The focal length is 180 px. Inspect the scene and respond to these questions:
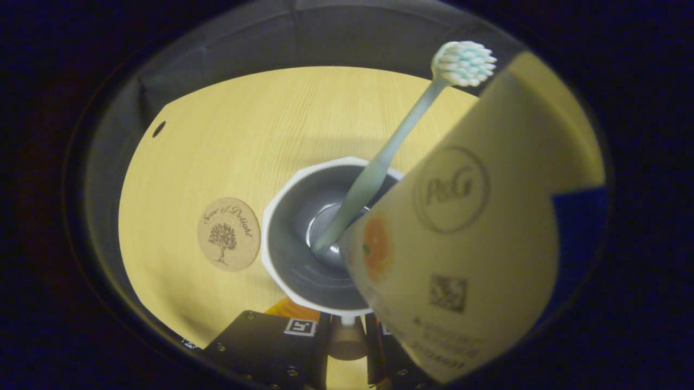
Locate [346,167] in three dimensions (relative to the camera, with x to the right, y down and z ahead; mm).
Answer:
(-1, -18, 84)

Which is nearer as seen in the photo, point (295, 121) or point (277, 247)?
point (277, 247)

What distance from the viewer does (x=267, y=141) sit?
0.179 meters

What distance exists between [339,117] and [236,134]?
139 mm

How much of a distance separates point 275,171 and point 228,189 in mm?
62

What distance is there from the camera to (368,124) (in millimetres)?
190

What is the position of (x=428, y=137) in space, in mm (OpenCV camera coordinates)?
(102, -91, 189)

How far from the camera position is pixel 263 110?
19.2cm

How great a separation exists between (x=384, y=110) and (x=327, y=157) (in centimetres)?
11.1

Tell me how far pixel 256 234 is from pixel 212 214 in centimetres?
6.7

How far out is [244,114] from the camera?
190 millimetres

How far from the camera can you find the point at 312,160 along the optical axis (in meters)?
0.175

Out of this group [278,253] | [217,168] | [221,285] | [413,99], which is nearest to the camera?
[278,253]

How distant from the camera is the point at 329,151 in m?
0.179

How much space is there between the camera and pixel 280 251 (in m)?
0.078

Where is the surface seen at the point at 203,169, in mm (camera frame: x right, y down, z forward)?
(-191, -46, 165)

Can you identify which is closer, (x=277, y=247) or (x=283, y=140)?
(x=277, y=247)

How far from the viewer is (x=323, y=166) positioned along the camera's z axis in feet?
0.259

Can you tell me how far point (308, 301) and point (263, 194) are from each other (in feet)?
0.442

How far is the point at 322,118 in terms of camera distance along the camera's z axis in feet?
0.624

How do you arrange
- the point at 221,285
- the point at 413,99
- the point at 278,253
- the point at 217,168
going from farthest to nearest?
the point at 413,99 → the point at 217,168 → the point at 221,285 → the point at 278,253

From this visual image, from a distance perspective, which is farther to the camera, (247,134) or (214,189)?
(247,134)

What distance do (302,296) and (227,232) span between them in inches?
5.32
